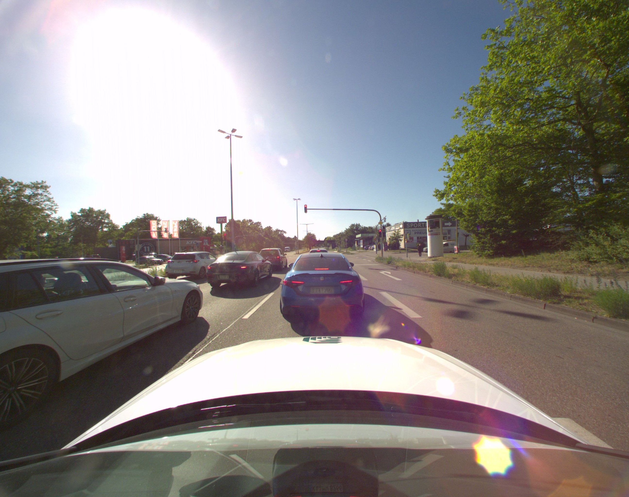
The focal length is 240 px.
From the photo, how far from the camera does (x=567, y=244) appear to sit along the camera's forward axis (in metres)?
11.9

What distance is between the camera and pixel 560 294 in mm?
6075

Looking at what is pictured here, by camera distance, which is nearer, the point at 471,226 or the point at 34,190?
the point at 471,226

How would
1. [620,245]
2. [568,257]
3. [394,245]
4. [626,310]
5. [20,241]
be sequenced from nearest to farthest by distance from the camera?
[626,310]
[620,245]
[568,257]
[20,241]
[394,245]

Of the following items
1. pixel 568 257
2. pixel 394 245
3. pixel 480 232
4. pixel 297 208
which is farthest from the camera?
pixel 297 208

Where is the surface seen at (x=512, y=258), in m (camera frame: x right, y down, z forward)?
(11.01, 0.63, 13.37)

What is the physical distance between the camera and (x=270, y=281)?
1091cm

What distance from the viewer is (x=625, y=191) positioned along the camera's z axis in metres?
8.85

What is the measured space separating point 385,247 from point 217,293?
2008 inches

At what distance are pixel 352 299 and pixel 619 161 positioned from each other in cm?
1426

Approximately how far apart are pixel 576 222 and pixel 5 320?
16.8 m

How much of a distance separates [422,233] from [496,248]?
4254cm

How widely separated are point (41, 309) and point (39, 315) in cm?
8

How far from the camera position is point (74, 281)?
13.2ft

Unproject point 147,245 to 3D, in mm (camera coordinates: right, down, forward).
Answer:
(-48616, -312, 66699)

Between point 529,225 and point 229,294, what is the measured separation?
52.1ft

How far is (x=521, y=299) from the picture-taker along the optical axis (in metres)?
6.43

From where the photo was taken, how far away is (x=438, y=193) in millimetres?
24986

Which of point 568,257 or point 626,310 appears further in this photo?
point 568,257

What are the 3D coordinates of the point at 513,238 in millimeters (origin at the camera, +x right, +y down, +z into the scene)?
(11775, -529, 14262)

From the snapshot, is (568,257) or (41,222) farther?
(41,222)

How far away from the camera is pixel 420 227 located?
180ft

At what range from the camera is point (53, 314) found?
2.43 metres
